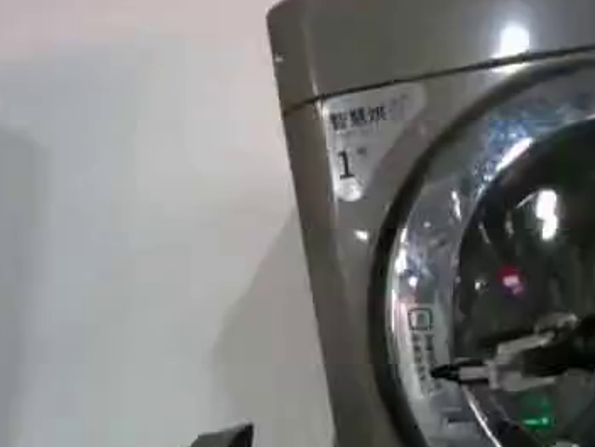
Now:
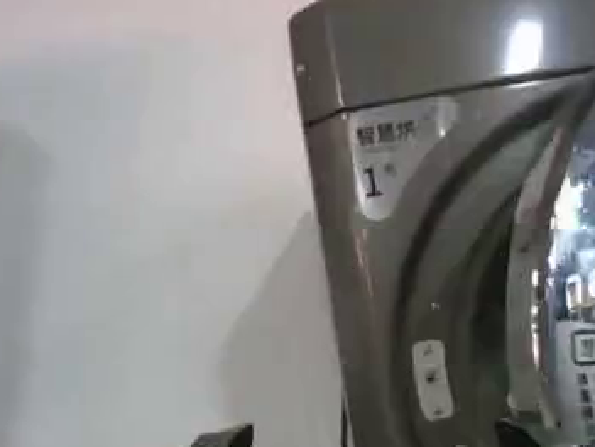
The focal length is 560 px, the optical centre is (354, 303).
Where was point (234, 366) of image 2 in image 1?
[228, 356]
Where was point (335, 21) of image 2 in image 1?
[312, 12]
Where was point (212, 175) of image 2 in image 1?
[204, 169]
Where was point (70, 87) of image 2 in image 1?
[65, 86]
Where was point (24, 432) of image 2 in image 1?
[25, 423]
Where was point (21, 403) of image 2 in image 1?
[21, 395]
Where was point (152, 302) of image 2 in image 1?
[148, 294]
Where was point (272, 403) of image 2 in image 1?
[266, 392]
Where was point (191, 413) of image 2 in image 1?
[187, 403]
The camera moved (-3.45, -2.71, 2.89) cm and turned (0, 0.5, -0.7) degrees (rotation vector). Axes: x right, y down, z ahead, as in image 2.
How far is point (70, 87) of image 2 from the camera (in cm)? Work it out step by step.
Match in image 1: (65, 86)
Lens distortion: small
With the camera's turn undone = (65, 86) rotated by (0, -0.5, 0.7) degrees = (61, 81)
Parallax in x = 61 - 70 = -9 px, too small to triangulate
Depth ≈ 148.6 cm
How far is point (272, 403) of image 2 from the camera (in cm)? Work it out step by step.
Match in image 1: (266, 392)
Lens distortion: small
With the camera's turn undone = (266, 392) rotated by (0, -0.5, 0.7) degrees = (260, 391)
Parallax in x = 260 - 272 = -12 px
Pixels from centre = 260 - 354 = -94 px
Depth = (focal length * move right - pixels from centre * move ahead) / parallax = (560 * (-3.45) - (-94) * 2.89) / (-12) = (-1932 - (-271.66)) / (-12) = -1660.34 / (-12) = 138.4 cm
